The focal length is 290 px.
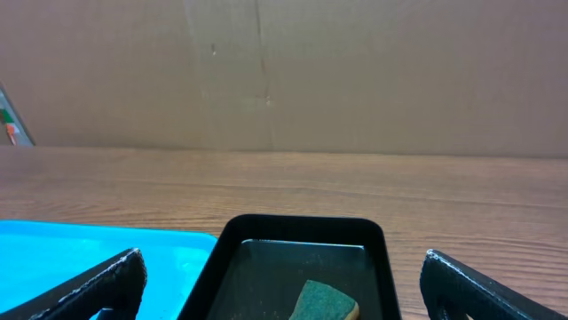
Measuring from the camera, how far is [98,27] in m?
0.625

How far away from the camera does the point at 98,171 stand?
0.641 metres

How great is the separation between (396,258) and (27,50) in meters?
0.937

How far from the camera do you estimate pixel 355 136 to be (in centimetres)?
61.2

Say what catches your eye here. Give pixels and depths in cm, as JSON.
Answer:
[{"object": "black tray", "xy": [302, 222], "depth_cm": 36.0}]

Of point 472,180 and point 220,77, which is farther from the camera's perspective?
point 220,77

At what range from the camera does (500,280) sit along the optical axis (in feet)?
0.999

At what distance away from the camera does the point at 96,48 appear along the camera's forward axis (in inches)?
25.69

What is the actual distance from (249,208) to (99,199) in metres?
0.288

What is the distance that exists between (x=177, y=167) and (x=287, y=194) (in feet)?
0.905

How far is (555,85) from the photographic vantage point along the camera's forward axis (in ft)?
1.608

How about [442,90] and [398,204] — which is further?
[442,90]

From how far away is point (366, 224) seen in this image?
34.1 centimetres

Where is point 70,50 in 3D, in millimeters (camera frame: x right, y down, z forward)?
(-499, -257, 674)

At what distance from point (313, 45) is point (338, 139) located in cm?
19.8

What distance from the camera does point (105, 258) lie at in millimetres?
373

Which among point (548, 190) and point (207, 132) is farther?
point (207, 132)

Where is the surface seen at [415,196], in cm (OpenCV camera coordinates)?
(21.6, 6.1, 46.0)
